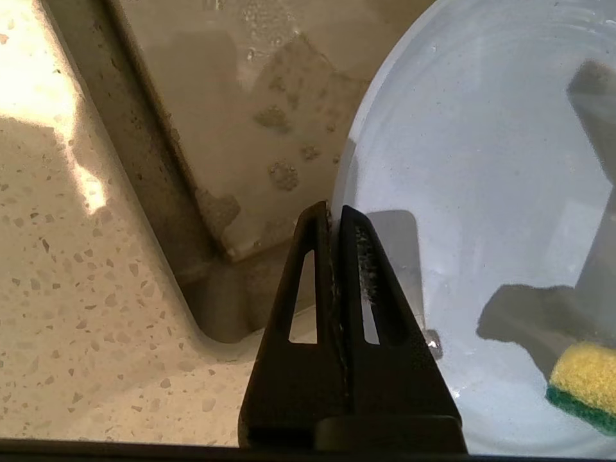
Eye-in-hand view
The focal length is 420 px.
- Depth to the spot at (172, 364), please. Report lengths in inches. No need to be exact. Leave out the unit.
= 6
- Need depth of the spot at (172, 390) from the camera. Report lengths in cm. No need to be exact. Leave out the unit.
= 14
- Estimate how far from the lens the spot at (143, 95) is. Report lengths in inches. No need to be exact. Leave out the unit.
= 13
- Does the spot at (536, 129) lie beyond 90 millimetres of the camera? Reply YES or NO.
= YES
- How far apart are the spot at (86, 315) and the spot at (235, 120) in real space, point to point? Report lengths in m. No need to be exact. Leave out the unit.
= 0.23
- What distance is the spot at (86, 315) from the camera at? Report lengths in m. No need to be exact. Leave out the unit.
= 0.14
